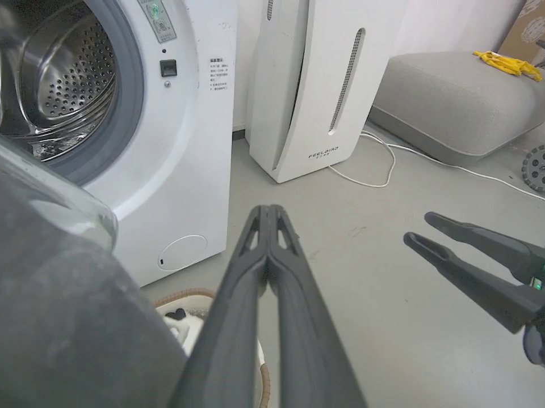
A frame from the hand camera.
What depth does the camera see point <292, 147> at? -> 33.1 in.
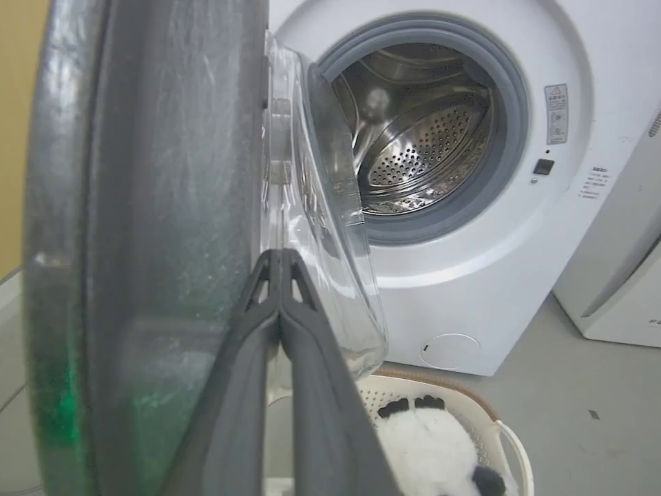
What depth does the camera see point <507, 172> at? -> 20.5 in.
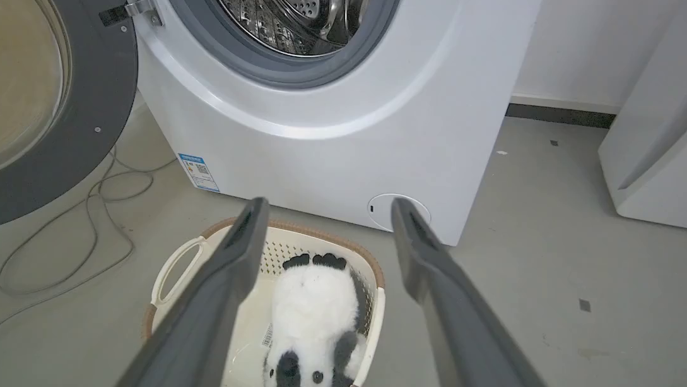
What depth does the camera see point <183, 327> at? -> 2.5 in.
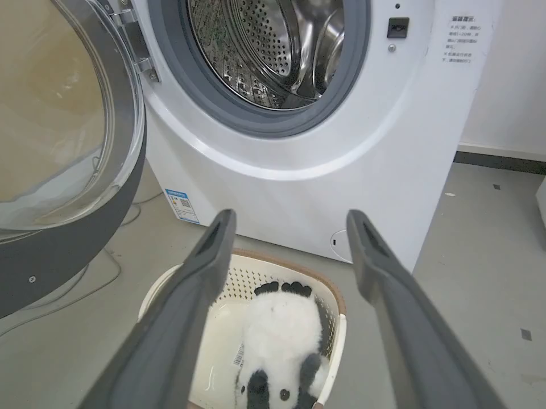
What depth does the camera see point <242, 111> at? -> 20.4 in.
